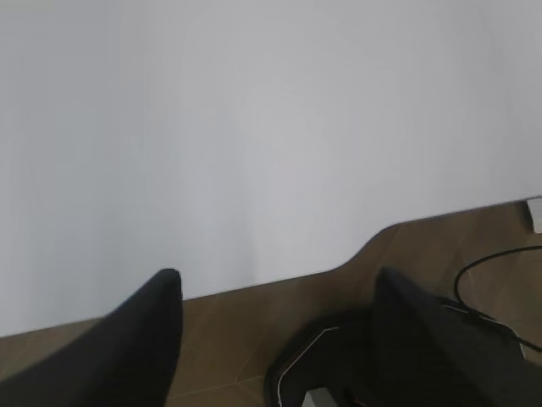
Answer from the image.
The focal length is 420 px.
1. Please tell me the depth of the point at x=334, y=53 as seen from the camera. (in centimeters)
roughly 36.0 centimeters
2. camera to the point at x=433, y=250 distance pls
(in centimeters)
roughly 109.0 centimeters
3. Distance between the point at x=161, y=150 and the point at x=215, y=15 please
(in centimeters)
roughly 12.9 centimeters
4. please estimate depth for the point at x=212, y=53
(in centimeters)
roughly 35.7 centimeters
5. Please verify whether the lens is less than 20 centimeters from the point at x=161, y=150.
no
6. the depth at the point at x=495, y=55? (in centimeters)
roughly 36.5 centimeters
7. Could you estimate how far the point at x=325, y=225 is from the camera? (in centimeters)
roughly 32.8 centimeters
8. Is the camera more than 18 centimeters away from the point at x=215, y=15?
yes
